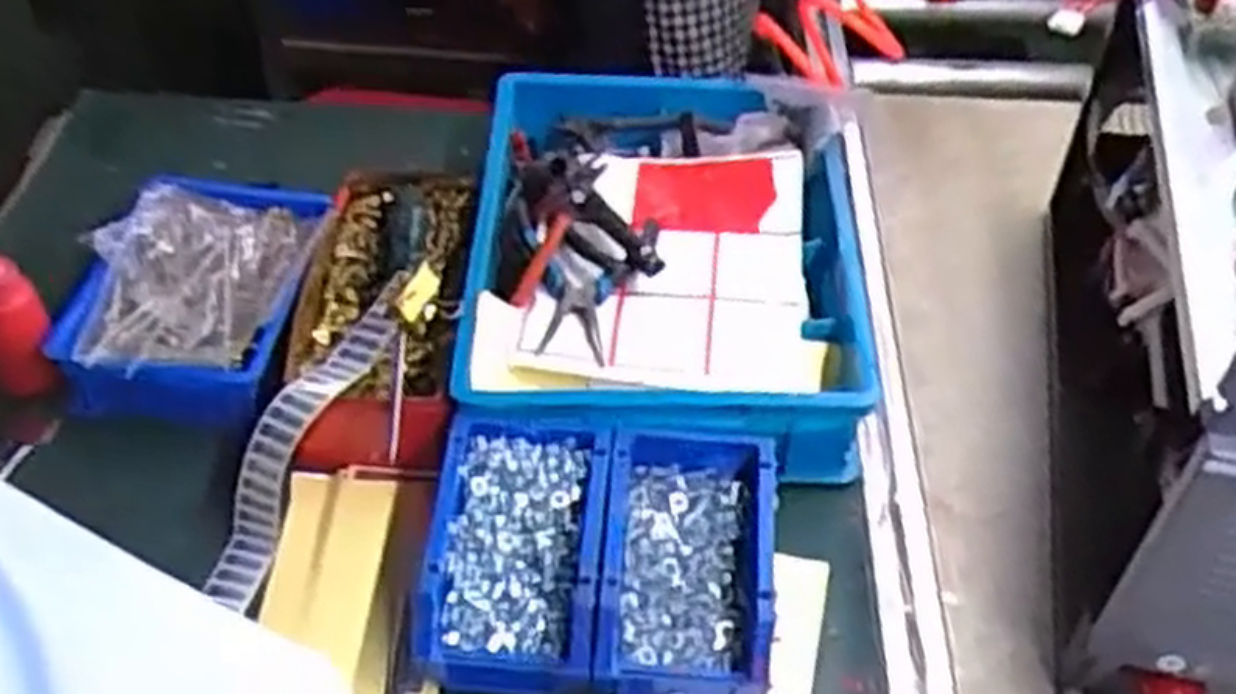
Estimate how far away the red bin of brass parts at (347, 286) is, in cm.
88.9
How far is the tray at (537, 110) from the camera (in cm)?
91.1
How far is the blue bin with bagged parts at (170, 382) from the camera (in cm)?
89.0
